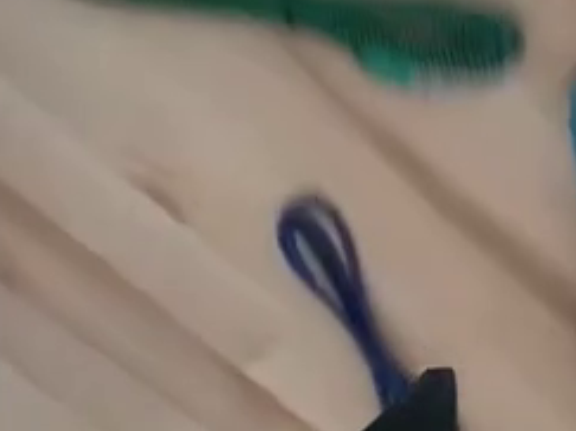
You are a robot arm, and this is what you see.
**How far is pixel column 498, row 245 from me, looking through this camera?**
0.291 metres

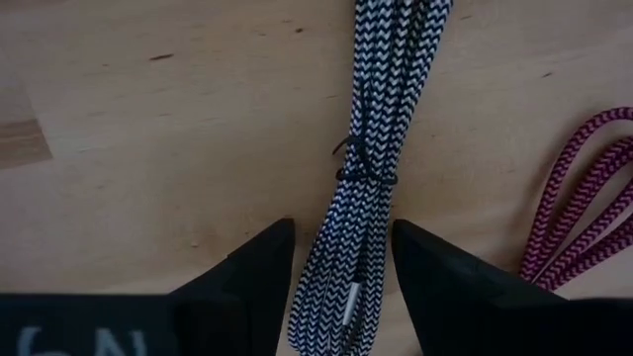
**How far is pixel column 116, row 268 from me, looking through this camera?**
0.102 metres

